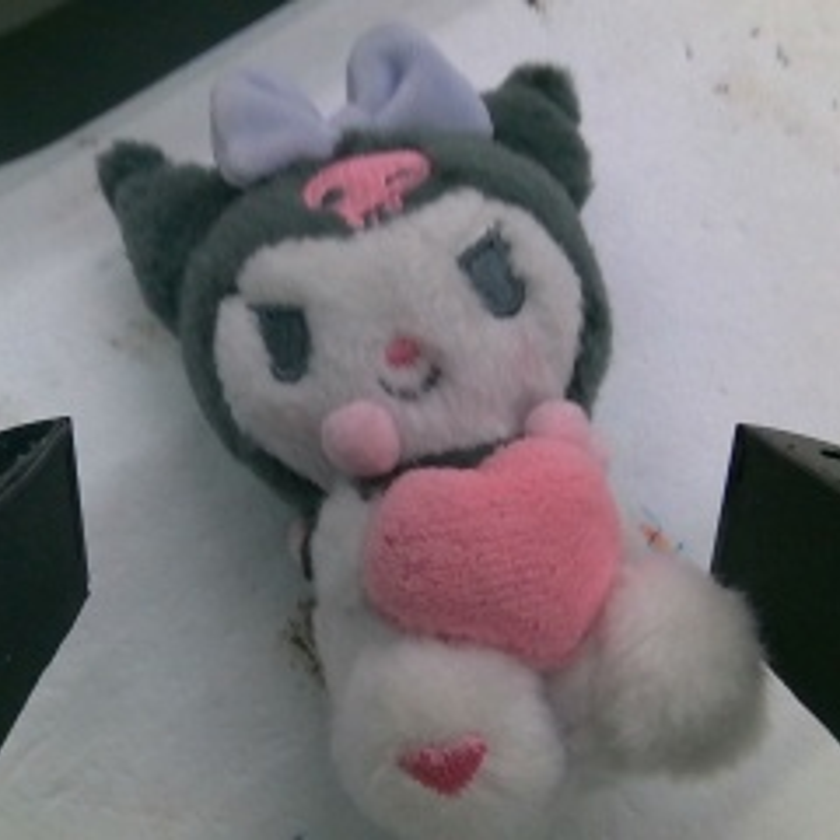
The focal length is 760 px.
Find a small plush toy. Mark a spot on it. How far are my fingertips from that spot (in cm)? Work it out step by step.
Where the fingertips would meet: pixel (386, 469), depth ≈ 11.4 cm
Small plush toy: pixel (365, 264), depth ≈ 10.1 cm
Forward = object depth − fingertip depth = 10.1 − 11.4 = -1.3 cm
Right of the fingertips ≈ -0.4 cm
Down from the fingertips ≈ -2.8 cm
Total distance = √(forward² + right² + down²) = √((-1.3)² + (-0.4)² + (-2.8)²) = 3.1 cm
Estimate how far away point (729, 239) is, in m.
0.159
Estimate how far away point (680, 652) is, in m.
0.077
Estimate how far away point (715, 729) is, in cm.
7.7
